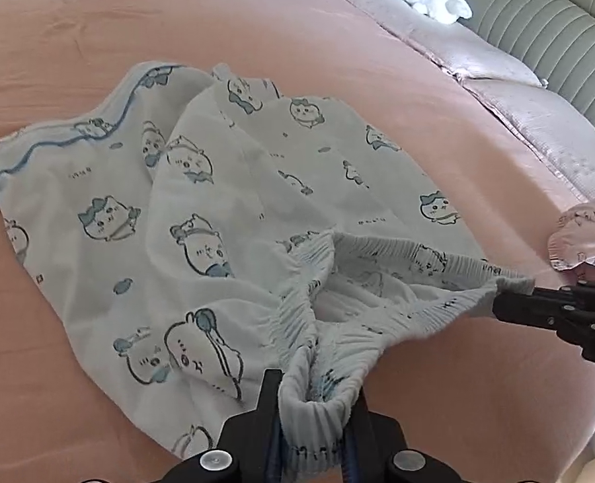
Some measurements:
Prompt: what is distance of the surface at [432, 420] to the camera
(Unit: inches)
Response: 8.8 in

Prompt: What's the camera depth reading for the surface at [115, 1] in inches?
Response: 20.7 in

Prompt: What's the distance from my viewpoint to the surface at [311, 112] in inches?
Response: 15.8 in

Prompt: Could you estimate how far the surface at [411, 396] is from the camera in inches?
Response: 9.1 in

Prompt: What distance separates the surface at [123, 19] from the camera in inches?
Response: 18.9 in

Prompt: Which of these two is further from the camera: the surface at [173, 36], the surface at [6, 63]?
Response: the surface at [173, 36]

